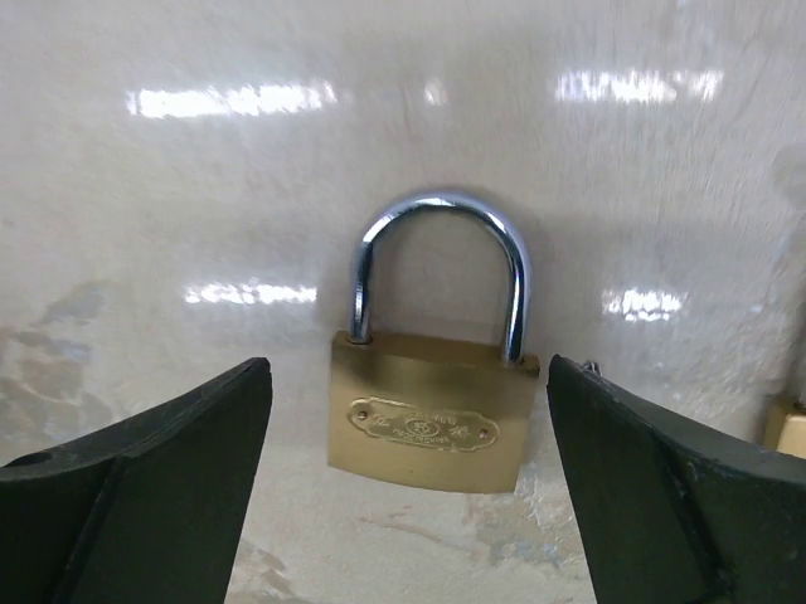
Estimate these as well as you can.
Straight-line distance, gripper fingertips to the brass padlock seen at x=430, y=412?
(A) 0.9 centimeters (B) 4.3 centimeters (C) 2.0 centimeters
C
